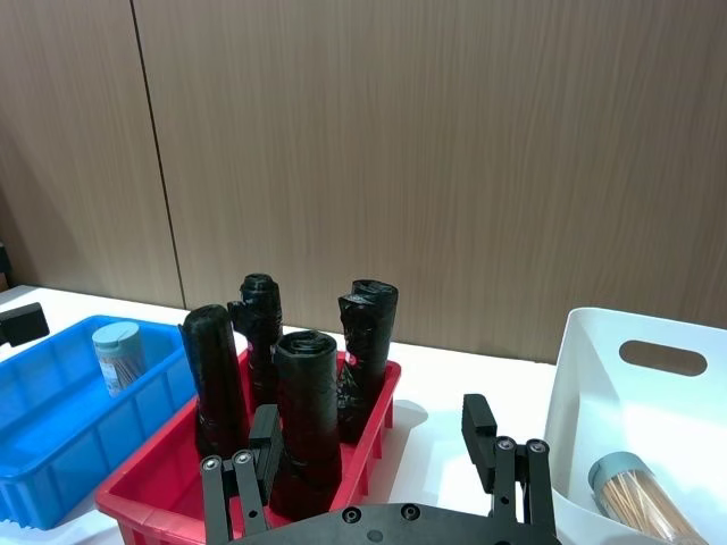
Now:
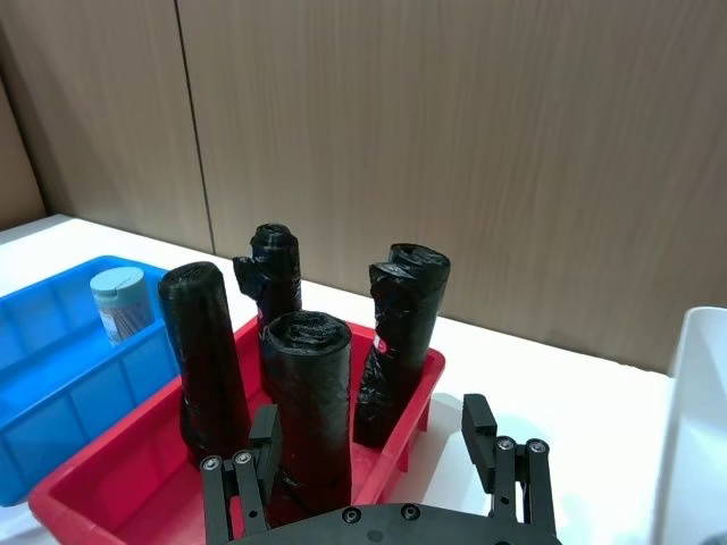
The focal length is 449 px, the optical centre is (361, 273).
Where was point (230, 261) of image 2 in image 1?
hidden
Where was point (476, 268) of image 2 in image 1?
[417, 298]
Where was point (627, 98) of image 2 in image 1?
[510, 163]
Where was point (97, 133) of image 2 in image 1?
[67, 208]
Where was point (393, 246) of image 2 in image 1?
[354, 282]
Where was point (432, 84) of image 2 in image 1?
[368, 157]
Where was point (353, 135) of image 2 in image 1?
[308, 199]
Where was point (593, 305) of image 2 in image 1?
[509, 318]
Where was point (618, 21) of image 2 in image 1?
[496, 111]
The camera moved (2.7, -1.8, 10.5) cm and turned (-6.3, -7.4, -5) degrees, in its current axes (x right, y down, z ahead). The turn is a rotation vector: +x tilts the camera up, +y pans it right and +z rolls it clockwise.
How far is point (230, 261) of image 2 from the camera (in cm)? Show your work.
Same point in image 1: hidden, so can't triangulate
Estimated depth ≈ 68.3 cm
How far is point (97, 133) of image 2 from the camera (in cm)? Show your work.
Same point in image 1: (67, 208)
Lens distortion: small
With the camera's turn undone = (67, 208) rotated by (6.3, 7.4, 5) degrees = (146, 141)
Shift in x = 146 − 97 = 49 px
Pixels from centre = 146 − 361 = -215 px
Depth = (focal length × move right − pixels from centre × move ahead) / shift = (449 × 2.7 − (-215) × 10.5) / 49 = (1212.3 − (-2257.5)) / 49 = 3469.8 / 49 = 70.8 cm
